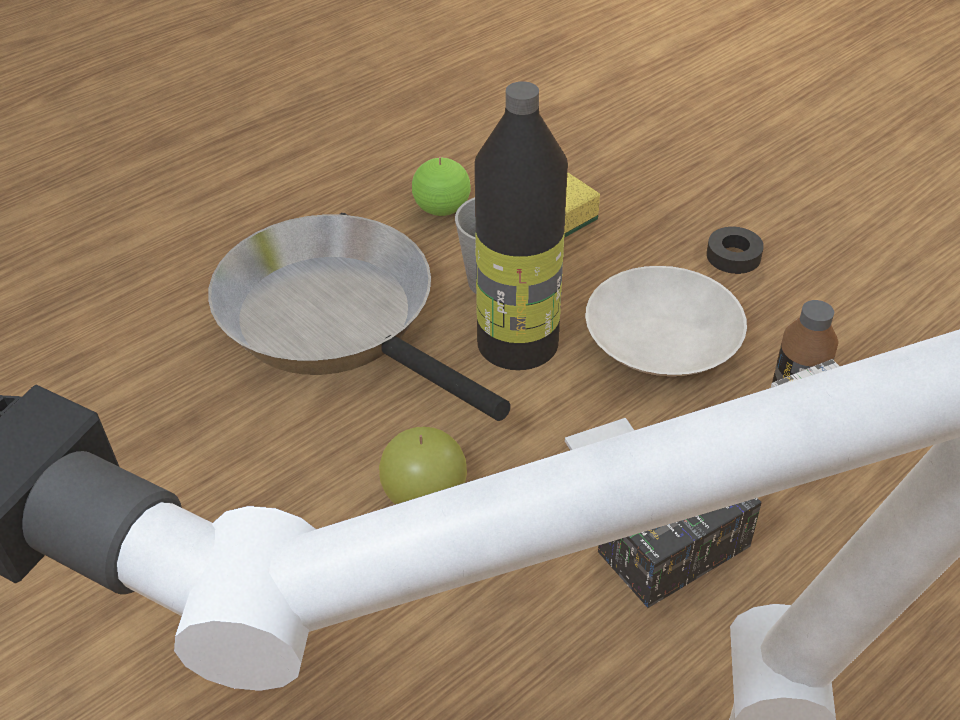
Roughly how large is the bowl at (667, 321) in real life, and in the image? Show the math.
Actual size ≈ 16.8 cm
Endpoints: (586, 321), (745, 321)
Apparent size = 745 − 586 = 159 px
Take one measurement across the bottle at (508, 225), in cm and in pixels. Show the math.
Actual size ≈ 8.5 cm
Endpoints: (475, 225), (564, 225)
Apparent size = 564 − 475 = 89 px
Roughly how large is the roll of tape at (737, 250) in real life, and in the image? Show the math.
Actual size ≈ 6.1 cm
Endpoints: (708, 244), (761, 255)
Apparent size = √((761 − 708)² + (255 − 244)²) = 54 px
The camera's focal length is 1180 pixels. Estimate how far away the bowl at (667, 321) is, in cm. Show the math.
Depth = focal length × actual size / apparent size = 1180 × 16.8 / 159 = 124.7 cm
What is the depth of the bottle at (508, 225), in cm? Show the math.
Depth = focal length × actual size / apparent size = 1180 × 8.5 / 89 = 112.7 cm
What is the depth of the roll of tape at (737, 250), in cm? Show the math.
Depth = focal length × actual size / apparent size = 1180 × 6.1 / 54 = 133.3 cm
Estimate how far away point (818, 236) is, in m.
1.396
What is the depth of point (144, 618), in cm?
103.0
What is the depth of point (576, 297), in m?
1.323
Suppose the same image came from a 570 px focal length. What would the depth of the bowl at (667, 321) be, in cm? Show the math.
Depth = focal length × actual size / apparent size = 570 × 16.8 / 159 = 60.2 cm
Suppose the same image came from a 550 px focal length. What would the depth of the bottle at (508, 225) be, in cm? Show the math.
Depth = focal length × actual size / apparent size = 550 × 8.5 / 89 = 52.5 cm
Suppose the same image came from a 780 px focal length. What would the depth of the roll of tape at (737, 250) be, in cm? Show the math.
Depth = focal length × actual size / apparent size = 780 × 6.1 / 54 = 88.1 cm
